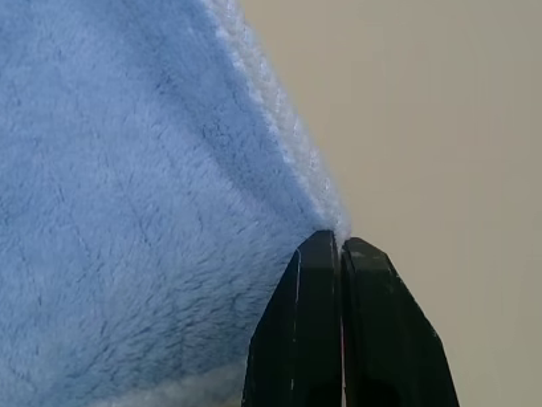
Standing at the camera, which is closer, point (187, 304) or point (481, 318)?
point (187, 304)

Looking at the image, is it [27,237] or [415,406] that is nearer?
[415,406]

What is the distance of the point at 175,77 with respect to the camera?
0.137 meters

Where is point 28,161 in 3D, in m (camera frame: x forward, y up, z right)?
(0.124, 0.010, -0.058)

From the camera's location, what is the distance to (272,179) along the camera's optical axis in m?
0.141

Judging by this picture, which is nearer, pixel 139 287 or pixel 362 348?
pixel 362 348

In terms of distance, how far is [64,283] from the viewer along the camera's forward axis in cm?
11.9

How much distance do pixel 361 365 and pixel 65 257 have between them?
2.91 inches

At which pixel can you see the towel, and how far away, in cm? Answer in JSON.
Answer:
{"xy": [37, 183], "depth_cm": 12.3}

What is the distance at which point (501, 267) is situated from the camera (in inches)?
7.23

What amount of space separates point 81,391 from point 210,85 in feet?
0.266

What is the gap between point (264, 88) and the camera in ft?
0.470

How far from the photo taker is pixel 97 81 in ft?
0.434

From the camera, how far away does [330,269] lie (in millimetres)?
108

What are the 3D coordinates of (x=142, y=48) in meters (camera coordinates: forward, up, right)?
(0.137, 0.041, -0.034)

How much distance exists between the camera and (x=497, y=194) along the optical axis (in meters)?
0.191

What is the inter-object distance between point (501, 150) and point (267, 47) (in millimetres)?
100
